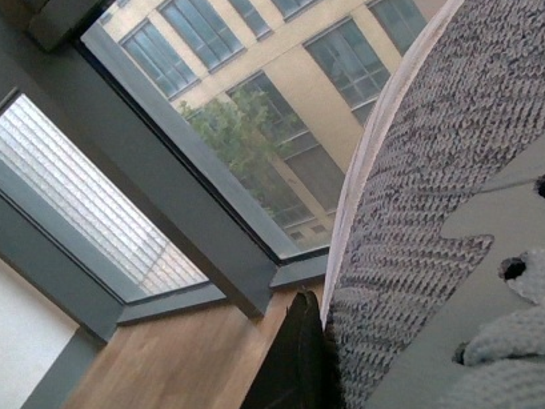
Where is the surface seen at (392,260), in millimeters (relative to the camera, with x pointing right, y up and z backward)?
(19, -9, -83)

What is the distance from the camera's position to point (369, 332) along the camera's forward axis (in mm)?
80

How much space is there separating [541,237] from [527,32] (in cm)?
4.2

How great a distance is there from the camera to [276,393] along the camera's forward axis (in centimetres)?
6.8

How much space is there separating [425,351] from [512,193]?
2.6cm

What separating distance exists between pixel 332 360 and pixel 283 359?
10 millimetres

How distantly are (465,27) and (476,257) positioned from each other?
53 millimetres

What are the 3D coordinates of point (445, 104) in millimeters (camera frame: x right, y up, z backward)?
(31, 18, -94)

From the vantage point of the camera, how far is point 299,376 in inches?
2.78

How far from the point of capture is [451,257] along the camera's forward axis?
0.08 m

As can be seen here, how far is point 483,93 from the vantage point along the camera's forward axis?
0.292 feet

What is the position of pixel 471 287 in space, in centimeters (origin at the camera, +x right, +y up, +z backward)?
(2.7, -1.1, -7.2)

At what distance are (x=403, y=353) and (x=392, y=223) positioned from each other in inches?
0.87

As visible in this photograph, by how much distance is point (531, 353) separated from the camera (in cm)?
6.3

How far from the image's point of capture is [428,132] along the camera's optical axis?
0.09m

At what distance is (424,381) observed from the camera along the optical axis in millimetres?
69

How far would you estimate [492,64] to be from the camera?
0.09m
